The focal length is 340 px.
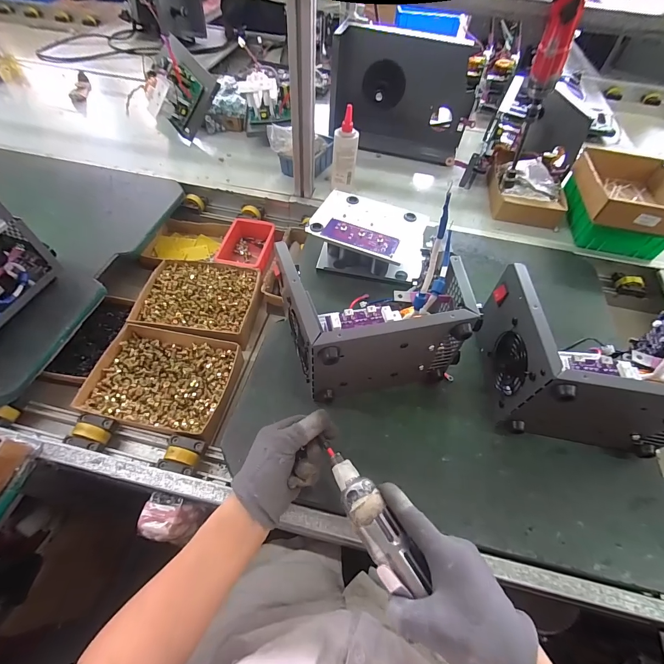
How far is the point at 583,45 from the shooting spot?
51.22 inches

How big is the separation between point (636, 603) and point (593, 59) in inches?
70.63

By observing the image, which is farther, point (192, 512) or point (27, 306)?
point (27, 306)

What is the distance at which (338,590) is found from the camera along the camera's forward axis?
46.5cm

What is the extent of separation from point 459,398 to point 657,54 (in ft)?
5.33

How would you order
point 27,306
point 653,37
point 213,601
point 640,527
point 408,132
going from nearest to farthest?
point 213,601 → point 640,527 → point 27,306 → point 408,132 → point 653,37

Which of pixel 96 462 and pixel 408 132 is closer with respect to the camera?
pixel 96 462

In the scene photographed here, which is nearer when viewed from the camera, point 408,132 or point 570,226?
point 570,226

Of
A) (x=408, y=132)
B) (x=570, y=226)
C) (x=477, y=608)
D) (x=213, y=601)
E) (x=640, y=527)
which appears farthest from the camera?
(x=408, y=132)

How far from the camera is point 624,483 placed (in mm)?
443

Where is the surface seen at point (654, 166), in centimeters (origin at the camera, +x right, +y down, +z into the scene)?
(70.0, -36.0, 72.6)

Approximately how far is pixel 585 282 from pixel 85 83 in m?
1.51

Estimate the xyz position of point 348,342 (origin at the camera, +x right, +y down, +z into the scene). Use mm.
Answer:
(19, 12, 390)

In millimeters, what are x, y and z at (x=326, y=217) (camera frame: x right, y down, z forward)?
(-11, -216, 630)

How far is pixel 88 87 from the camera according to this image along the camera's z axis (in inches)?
41.52

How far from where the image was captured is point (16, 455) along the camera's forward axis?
1.378 feet

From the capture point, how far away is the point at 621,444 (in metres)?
0.44

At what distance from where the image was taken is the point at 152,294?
25.69 inches

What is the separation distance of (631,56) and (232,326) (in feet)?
5.76

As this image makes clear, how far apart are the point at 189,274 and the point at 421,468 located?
55.9 centimetres

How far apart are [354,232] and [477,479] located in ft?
1.43

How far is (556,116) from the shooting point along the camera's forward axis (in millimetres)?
820

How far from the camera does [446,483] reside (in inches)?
17.26
